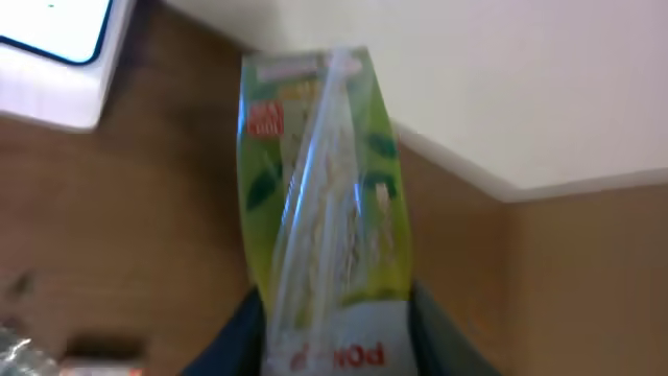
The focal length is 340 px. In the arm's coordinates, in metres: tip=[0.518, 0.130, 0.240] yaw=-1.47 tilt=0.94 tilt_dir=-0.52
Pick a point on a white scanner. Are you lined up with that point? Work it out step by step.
White scanner: at (47, 47)
Going straight down, the gripper lands at: (148, 291)
Gap right in the picture ≈ -0.093 m
Gap up in the picture ≈ 0.148 m
Picture right, in the arm's axes = (cos(yaw), sin(yaw)) = (cos(-1.47), sin(-1.47)) = (0.101, -0.995)
Picture up, in the arm's axes = (-sin(yaw), cos(yaw)) = (0.995, 0.101)
Move = gap right × picture right + gap up × picture up = -0.093 × (0.101, -0.995) + 0.148 × (0.995, 0.101) = (0.138, 0.107) m
Goal = tip + move = (0.518, 0.130) + (0.138, 0.107) = (0.656, 0.237) m
Distance to move = √(0.138² + 0.107²) = 0.175 m
Lined up (within 0.02 m)? 0.175 ≥ 0.02, so no
